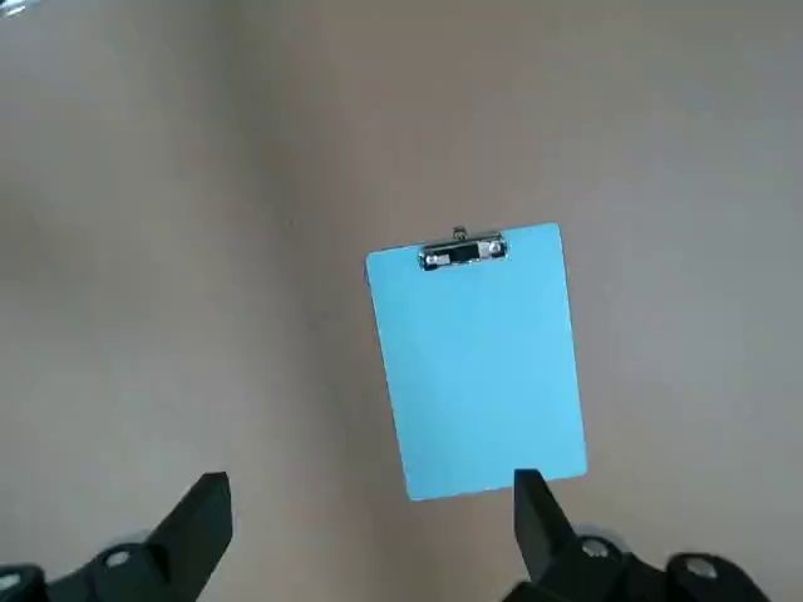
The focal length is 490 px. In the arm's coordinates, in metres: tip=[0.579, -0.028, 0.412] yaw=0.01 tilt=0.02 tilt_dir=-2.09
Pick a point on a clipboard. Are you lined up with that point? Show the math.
Clipboard: pixel (472, 314)
Spot straight below the gripper: (400, 304)
Gap right in the image ≈ 0.083 m
Gap up in the image ≈ -0.013 m
Image right, in the arm's axes = (cos(yaw), sin(yaw)) = (cos(0.01), sin(0.01)) = (1.000, 0.010)
Image up, in the arm's axes = (-sin(yaw), cos(yaw)) = (-0.010, 1.000)
Move = gap right · image right + gap up · image up = 0.083 · (1.000, 0.010) + (-0.013) · (-0.010, 1.000) = (0.083, -0.012) m
Target = tip + move = (0.579, -0.028) + (0.083, -0.012) = (0.662, -0.040) m
Distance to move = √(0.083² + (-0.012)²) = 0.084 m
Lined up (within 0.02 m)? 0.084 ≥ 0.02, so no
